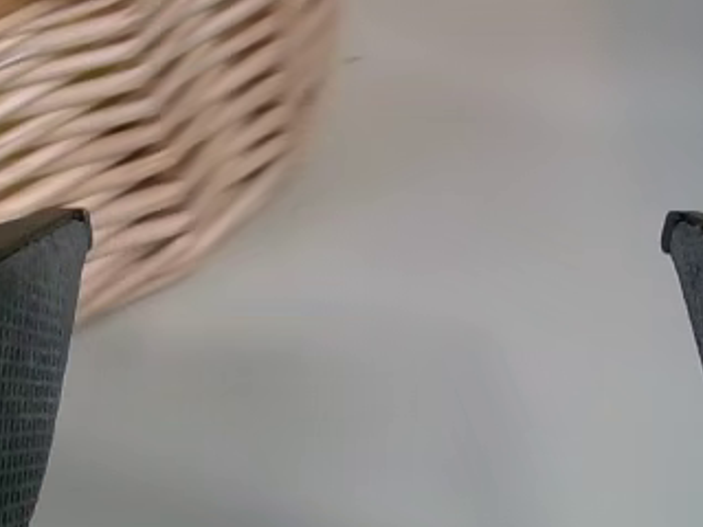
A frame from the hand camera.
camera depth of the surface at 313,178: 22.0 cm
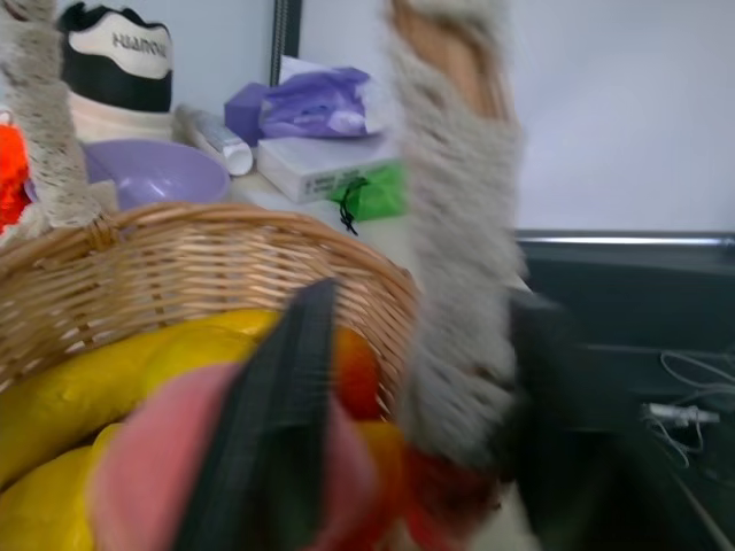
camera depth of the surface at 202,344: 18.7 cm
